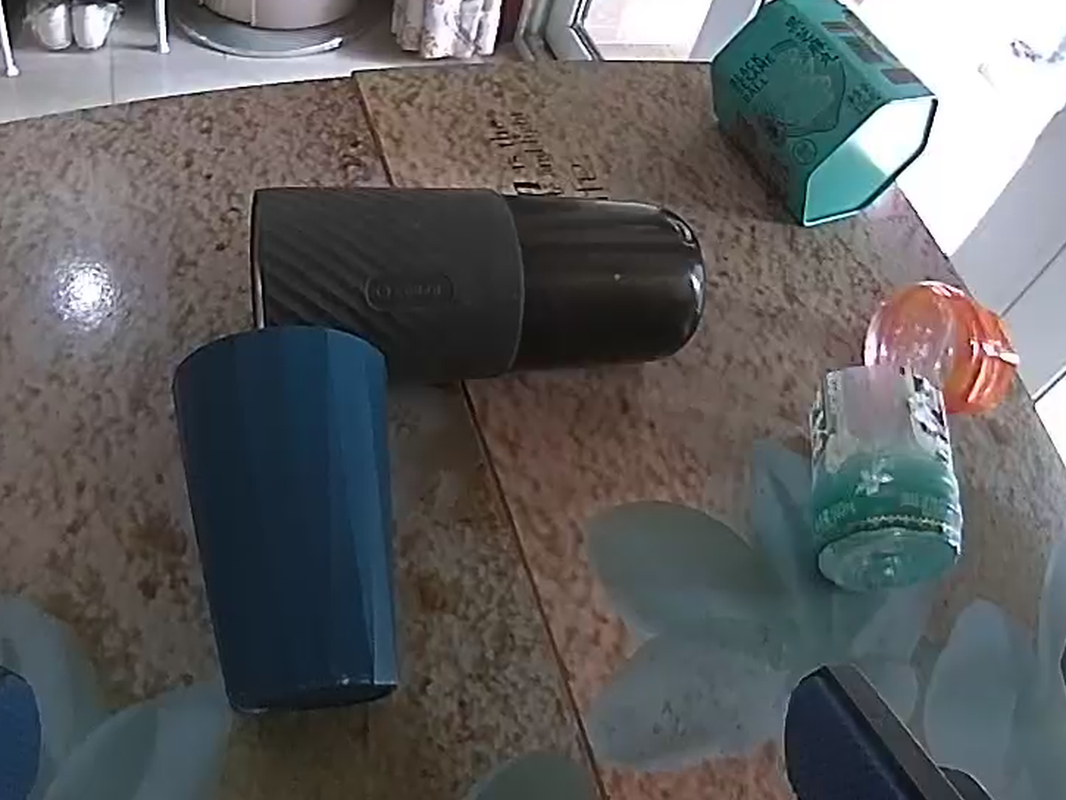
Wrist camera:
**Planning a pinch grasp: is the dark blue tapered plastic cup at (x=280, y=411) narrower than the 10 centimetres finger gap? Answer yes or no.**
Yes.

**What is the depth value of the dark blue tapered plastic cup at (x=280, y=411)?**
~0.280 metres.

